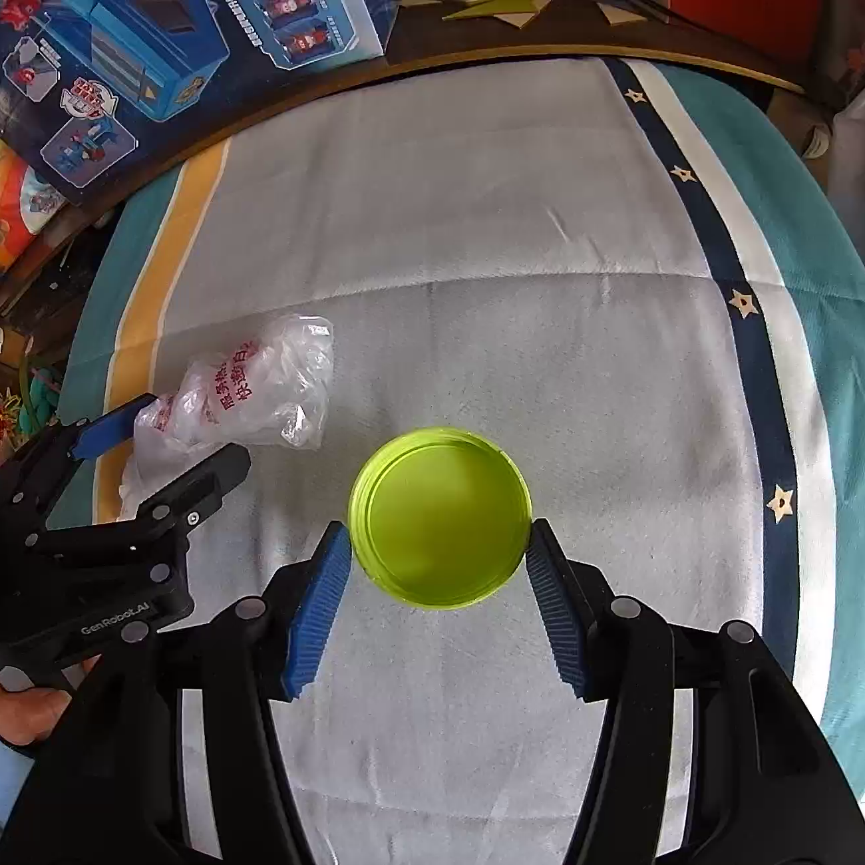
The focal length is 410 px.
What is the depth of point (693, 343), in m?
0.149
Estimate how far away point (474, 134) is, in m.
0.201
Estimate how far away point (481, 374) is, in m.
0.165
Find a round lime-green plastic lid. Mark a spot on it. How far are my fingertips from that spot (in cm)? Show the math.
Where the fingertips would meet: pixel (442, 541), depth ≈ 12.9 cm
Round lime-green plastic lid: pixel (438, 506), depth ≈ 12.6 cm
Ahead = object depth - fingertip depth = 12.6 - 12.9 = -0.3 cm
Right of the fingertips ≈ -0.1 cm
Down from the fingertips ≈ -1.2 cm
Straight-line distance = sqrt(ahead^2 + right^2 + down^2) = sqrt((-0.3)^2 + (-0.1)^2 + (-1.2)^2) = 1.2 cm
